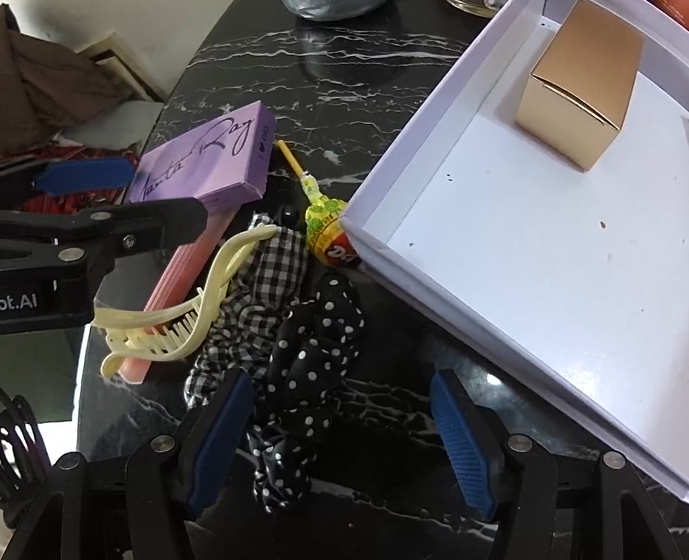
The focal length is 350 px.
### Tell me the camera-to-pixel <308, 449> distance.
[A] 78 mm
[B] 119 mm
B

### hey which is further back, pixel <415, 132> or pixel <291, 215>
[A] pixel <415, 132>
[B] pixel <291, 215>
B

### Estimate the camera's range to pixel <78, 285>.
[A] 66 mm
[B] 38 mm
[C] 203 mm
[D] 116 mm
A

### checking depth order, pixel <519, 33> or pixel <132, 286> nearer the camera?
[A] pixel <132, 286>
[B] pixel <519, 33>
B

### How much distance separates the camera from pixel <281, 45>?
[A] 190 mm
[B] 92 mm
A

